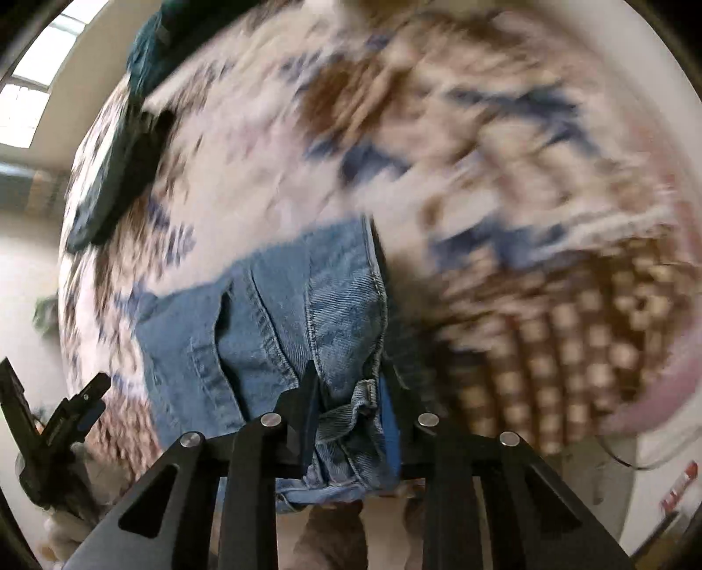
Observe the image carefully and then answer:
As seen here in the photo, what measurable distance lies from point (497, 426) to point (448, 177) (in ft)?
0.680

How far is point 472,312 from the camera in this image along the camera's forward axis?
0.188 m

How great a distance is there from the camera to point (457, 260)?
19.3 cm

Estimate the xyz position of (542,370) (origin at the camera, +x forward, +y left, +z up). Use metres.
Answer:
(0.166, -0.150, -0.057)

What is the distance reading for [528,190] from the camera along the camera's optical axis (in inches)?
6.87

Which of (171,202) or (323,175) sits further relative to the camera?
(171,202)

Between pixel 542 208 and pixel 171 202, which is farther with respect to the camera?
pixel 171 202

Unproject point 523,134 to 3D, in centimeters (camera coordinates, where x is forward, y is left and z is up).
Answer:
(17.5, -15.8, 14.8)

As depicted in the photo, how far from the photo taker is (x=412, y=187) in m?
0.208

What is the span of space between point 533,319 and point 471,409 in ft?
0.277

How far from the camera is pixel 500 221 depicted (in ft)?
0.600

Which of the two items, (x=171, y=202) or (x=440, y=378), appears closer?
(x=440, y=378)

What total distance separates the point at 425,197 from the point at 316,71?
0.787ft

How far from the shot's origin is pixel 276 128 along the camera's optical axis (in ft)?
0.866

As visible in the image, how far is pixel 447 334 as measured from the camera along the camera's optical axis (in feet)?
0.636

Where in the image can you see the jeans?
[272,324]

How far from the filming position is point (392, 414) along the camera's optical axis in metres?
0.078

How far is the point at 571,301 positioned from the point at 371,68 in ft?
1.041
